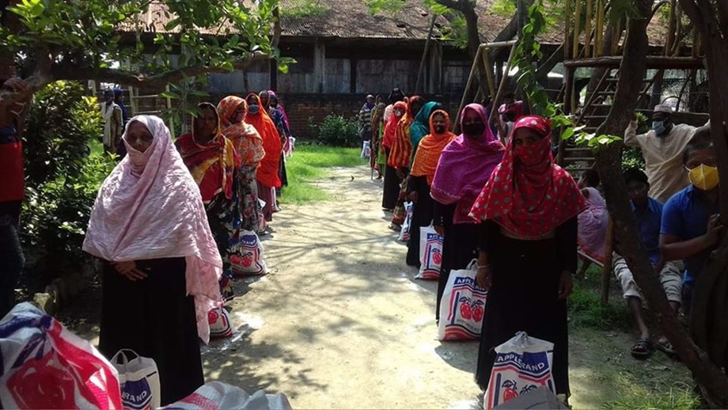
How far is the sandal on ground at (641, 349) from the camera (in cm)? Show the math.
Endpoints: (630, 349), (652, 349)
Actual size ≈ 16.0 cm
Size in the image = 652 - 630 = 22 px
Focal length ≈ 640 px
Distance = focal length * actual size / size in the image = 640 * 16.0 / 22 = 465.5 cm
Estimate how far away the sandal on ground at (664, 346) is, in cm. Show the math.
Endpoints: (656, 343), (676, 355)
Actual size ≈ 17.1 cm
Size in the image = sqrt((676 - 656)^2 + (355 - 343)^2) = 23 px
Distance = focal length * actual size / size in the image = 640 * 17.1 / 23 = 475.8 cm
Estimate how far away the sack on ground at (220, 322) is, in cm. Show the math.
Endpoints: (220, 307), (220, 337)
Actual size ≈ 23.3 cm
Size in the image = 337 - 307 = 30 px
Distance = focal length * actual size / size in the image = 640 * 23.3 / 30 = 497.1 cm
